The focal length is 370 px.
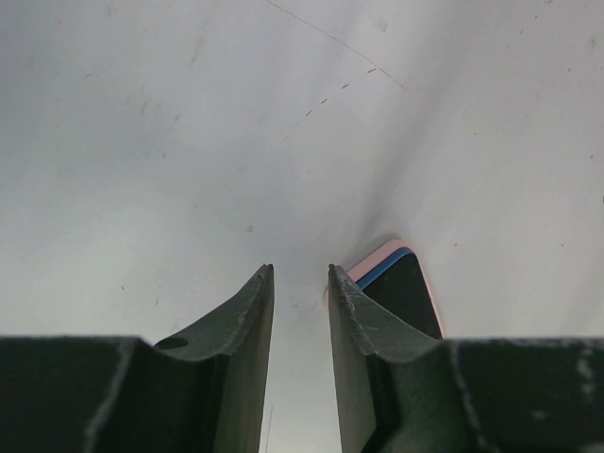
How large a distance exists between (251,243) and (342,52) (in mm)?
117

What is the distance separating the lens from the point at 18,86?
14.2 centimetres

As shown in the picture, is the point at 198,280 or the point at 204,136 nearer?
the point at 204,136

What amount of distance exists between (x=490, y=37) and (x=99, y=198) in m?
0.255

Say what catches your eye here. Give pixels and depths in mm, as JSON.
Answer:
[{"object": "pink slab", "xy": [406, 288], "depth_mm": 265}]

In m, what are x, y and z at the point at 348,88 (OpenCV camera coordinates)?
(0.025, -0.080, 0.208)

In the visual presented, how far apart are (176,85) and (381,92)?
0.117m

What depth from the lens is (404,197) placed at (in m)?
0.257

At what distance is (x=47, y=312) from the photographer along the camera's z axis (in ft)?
0.574

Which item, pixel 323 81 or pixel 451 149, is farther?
pixel 451 149

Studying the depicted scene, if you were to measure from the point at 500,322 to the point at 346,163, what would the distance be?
271 millimetres

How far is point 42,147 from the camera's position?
0.152 meters

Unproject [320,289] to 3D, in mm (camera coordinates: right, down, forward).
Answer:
(10, 40, 250)

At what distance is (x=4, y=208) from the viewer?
0.153 metres

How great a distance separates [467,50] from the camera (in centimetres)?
23.7

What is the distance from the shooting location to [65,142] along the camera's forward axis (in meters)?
0.155

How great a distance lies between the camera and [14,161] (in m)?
0.149

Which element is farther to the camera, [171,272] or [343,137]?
[343,137]
